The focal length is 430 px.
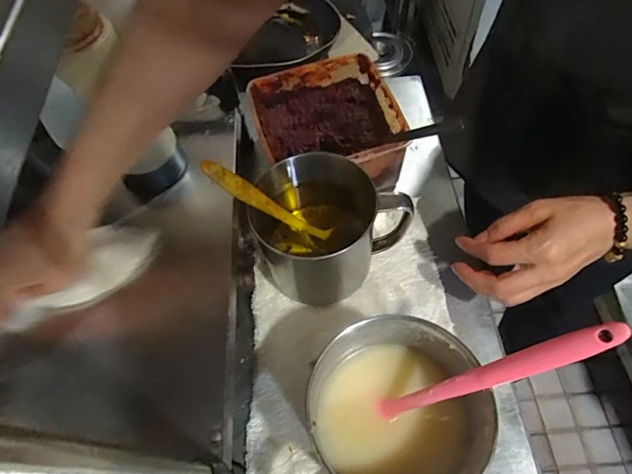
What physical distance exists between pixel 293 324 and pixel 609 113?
0.36 meters

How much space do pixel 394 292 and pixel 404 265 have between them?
3.6cm

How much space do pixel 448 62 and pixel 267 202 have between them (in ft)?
3.86

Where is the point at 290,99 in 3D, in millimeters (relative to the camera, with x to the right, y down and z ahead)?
(-30, -164, 516)

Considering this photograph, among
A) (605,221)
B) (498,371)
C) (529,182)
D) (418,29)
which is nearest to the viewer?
(498,371)

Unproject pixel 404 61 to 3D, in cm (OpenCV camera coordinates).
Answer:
(27.8, -55.3, 137.2)

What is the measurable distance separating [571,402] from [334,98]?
0.96 meters

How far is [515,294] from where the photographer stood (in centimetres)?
36.4

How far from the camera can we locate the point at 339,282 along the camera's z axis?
42.1cm

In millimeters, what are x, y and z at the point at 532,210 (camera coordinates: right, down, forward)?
(182, -23, 366)

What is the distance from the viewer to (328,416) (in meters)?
0.35

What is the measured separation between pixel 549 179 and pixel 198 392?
475mm

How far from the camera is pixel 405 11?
4.669 ft

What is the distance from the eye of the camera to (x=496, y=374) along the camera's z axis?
10.89 inches

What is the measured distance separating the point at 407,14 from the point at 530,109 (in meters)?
1.10

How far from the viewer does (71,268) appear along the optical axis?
377 millimetres

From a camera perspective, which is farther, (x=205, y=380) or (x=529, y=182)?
(x=529, y=182)

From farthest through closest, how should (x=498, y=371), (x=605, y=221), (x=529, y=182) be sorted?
(x=529, y=182)
(x=605, y=221)
(x=498, y=371)

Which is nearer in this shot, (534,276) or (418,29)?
(534,276)

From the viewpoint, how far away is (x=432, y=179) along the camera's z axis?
1.653ft

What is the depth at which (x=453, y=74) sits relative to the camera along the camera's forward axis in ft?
4.20

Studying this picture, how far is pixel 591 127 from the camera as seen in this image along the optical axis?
1.436 feet

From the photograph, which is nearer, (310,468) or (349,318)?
(310,468)
